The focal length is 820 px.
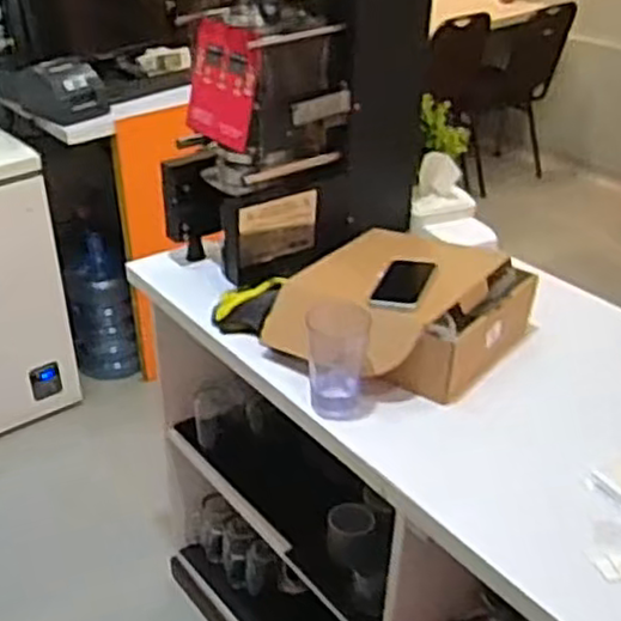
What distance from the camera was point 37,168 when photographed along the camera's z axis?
2209mm

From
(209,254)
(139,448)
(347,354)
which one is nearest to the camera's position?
(347,354)

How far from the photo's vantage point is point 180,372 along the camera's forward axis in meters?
1.687

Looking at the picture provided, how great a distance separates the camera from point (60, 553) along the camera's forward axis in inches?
89.06

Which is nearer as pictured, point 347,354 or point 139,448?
point 347,354

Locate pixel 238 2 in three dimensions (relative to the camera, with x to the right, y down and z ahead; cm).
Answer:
(-11.7, -47.4, 135.0)

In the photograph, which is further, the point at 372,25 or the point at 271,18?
the point at 372,25

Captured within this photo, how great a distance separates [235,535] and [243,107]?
3.166ft

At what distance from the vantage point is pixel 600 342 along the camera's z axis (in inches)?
50.55

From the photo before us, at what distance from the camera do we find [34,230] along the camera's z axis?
7.548ft

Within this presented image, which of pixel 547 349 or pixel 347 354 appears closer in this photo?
pixel 347 354

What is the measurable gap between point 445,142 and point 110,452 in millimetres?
1399

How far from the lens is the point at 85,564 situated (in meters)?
2.269

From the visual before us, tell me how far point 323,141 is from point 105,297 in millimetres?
1515

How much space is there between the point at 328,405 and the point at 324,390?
0.083ft

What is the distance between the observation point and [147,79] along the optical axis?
270.2 centimetres

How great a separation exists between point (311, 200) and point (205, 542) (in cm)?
89.5

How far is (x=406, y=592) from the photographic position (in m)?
1.202

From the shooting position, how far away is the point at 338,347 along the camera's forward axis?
3.666ft

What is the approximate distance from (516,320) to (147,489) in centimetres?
143.7

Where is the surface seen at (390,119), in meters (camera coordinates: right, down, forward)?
(0.128, -0.312, 1.445)

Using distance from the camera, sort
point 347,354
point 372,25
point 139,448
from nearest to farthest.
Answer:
point 347,354 < point 372,25 < point 139,448

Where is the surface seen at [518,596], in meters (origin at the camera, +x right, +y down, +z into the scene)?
(0.228, 0.315, 0.897)
